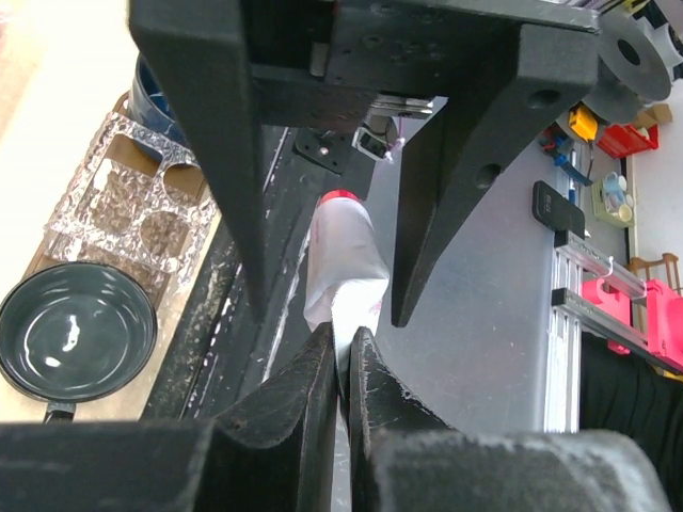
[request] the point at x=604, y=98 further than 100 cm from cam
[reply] no
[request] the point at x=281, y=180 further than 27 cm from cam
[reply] yes
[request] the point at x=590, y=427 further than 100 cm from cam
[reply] no
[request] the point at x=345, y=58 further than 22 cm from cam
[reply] no
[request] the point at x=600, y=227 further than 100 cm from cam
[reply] yes
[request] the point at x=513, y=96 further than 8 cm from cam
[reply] yes
